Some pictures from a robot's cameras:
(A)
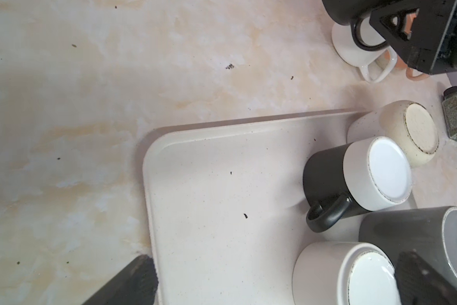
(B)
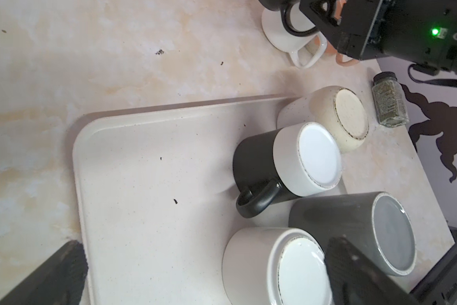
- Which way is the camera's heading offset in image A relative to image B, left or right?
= left
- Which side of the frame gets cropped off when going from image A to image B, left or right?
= left
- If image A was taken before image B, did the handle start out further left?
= no
